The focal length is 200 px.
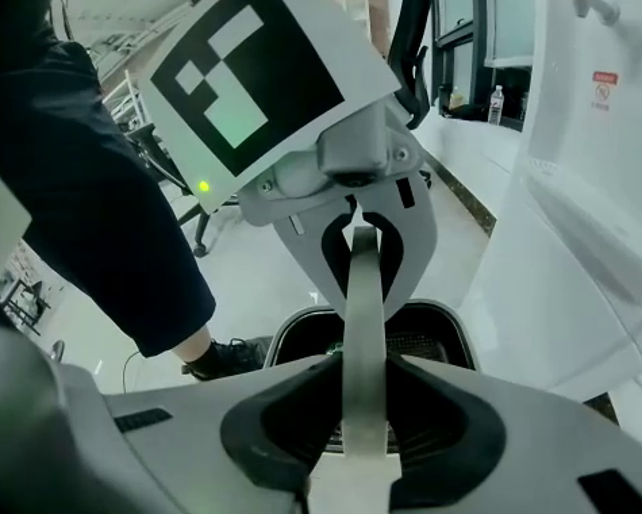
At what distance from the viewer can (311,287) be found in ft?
2.344

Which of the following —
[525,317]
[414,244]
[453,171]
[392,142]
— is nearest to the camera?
[392,142]

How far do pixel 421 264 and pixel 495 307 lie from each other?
0.964 ft

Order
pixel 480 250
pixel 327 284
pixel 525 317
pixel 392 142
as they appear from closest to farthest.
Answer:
pixel 392 142 → pixel 327 284 → pixel 525 317 → pixel 480 250

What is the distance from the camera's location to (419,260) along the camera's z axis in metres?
0.122

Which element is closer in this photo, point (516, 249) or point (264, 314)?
point (516, 249)

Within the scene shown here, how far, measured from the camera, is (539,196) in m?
0.155

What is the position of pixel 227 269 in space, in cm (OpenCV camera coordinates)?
(-41.1, 5.6, 88.9)

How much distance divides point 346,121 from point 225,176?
6.6 cm

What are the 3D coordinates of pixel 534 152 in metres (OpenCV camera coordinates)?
(0.271, -0.143, 0.156)

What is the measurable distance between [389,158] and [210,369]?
23.03 inches

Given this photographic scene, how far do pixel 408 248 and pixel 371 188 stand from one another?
1.75 inches

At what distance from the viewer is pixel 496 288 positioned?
0.269 m

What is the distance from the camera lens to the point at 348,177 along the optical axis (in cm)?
9.8

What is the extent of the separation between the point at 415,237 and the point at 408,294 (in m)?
0.043

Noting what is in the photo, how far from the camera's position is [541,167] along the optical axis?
14.9 cm

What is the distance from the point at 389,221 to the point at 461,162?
42.78 inches

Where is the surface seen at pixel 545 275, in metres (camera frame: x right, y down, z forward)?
(0.266, 0.024, 0.153)

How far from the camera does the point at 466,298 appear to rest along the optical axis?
0.401 meters

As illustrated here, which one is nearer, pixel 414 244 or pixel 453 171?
pixel 414 244

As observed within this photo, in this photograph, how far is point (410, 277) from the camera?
0.128 meters

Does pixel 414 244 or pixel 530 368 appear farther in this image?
pixel 530 368

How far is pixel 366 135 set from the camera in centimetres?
8.1
